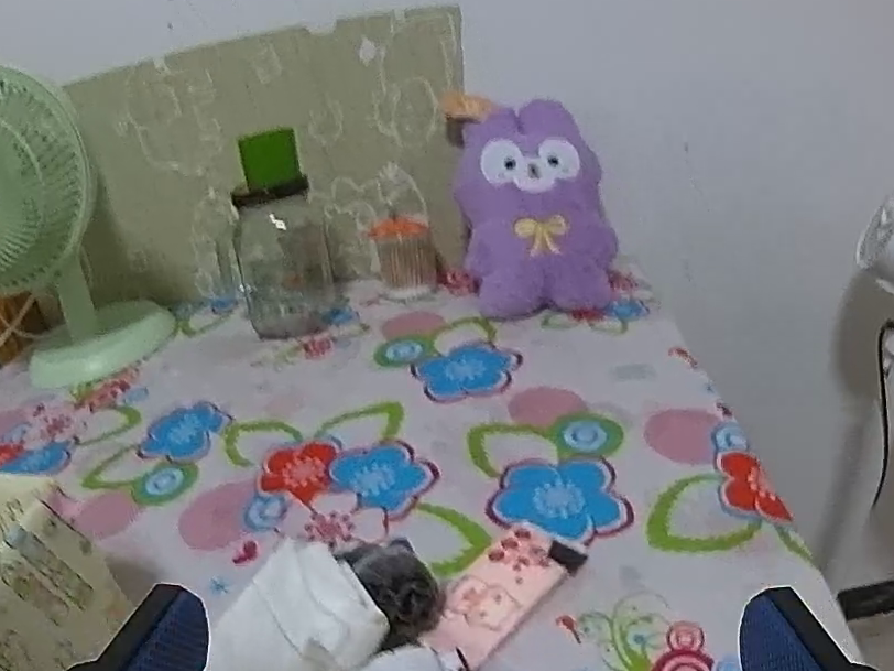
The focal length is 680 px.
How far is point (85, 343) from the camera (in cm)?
61.1
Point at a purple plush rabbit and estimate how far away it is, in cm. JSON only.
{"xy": [530, 173], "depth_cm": 57.9}
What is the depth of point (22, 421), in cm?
52.6
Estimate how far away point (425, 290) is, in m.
0.666
